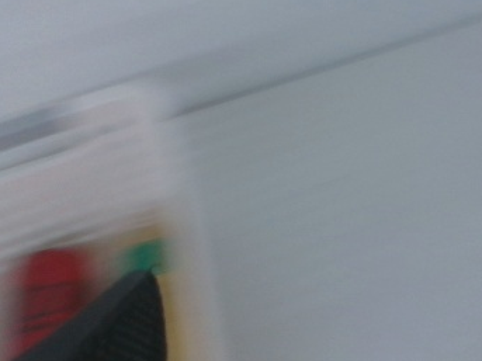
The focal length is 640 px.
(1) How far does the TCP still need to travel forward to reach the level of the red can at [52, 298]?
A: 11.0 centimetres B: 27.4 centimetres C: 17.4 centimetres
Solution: B
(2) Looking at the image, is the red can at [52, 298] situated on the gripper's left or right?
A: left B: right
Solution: A
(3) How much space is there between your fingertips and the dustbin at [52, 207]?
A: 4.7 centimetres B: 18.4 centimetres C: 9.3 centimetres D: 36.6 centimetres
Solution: D
